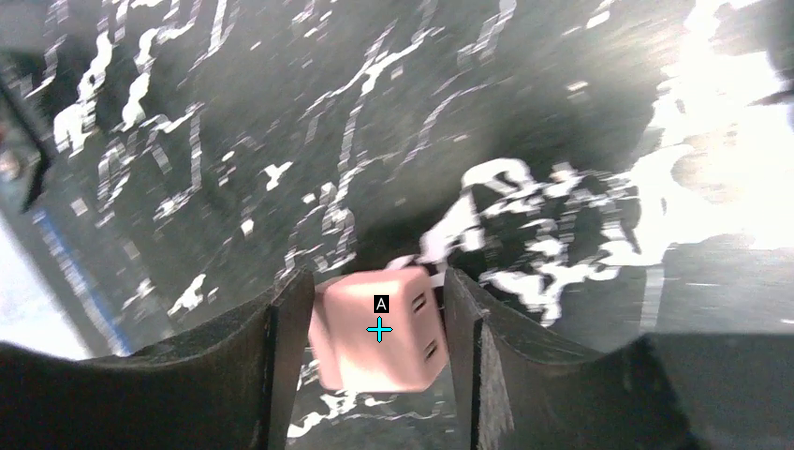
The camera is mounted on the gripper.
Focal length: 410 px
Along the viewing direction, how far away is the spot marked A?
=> It's roughly 141 millimetres from the lens.
